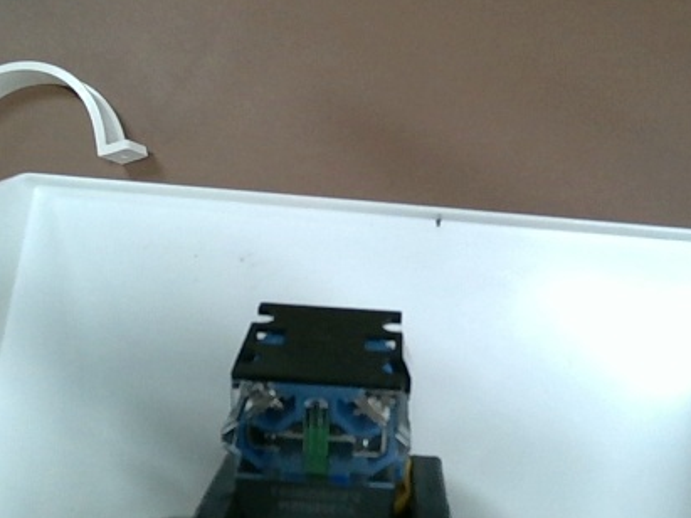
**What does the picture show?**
A black and blue part with a green center and metal pieces sits at the bottom over a white tray, with a curved white piece on the brown surface beyond it.

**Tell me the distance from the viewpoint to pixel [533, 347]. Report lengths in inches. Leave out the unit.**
8.1

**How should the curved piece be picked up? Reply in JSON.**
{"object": "curved piece", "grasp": "pinch across the narrow band", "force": "gentle", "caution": "avoid bending it"}

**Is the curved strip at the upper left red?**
No, the curved strip at the upper left is white.

